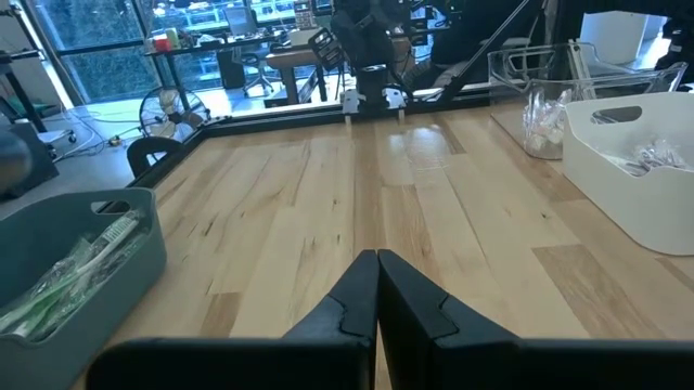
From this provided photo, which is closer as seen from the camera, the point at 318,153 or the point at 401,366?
the point at 401,366

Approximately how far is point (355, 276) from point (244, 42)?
4.51 metres

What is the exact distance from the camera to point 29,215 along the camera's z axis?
1.158 feet

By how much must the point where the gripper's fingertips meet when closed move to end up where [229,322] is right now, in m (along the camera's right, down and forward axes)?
(-0.111, 0.085, 0.183)

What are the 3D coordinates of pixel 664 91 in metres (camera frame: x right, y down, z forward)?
(0.377, -0.128, 0.416)

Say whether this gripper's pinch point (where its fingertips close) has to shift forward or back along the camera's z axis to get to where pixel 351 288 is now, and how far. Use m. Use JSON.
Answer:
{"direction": "back", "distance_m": 0.033}

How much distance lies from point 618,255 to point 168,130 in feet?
11.88

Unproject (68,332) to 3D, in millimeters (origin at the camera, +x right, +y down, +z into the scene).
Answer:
(-200, 95, 247)

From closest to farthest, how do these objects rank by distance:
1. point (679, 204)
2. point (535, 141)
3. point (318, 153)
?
point (679, 204) → point (535, 141) → point (318, 153)

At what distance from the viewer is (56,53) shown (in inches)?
163.37

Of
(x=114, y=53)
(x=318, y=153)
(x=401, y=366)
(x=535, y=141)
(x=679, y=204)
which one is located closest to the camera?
(x=401, y=366)

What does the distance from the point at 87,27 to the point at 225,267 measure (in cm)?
515.7

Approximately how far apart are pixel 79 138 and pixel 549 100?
4.58 meters

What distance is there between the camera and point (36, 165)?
3100 millimetres

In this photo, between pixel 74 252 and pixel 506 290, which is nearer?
pixel 506 290

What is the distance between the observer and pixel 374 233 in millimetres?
377

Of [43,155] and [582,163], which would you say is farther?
[43,155]

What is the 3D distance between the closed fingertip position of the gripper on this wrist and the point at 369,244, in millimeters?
253

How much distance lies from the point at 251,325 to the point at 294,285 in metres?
0.05

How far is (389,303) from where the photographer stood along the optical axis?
84 mm

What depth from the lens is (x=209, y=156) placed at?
0.65 meters

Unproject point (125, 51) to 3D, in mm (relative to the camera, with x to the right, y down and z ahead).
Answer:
(-2691, -1767, 4169)

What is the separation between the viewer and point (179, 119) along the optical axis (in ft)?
11.23

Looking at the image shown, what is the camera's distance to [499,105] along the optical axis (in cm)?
60.4

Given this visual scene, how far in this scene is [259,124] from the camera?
746mm

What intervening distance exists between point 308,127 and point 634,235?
568mm

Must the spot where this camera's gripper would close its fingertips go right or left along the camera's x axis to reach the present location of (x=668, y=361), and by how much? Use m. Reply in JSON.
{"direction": "right", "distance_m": 0.022}
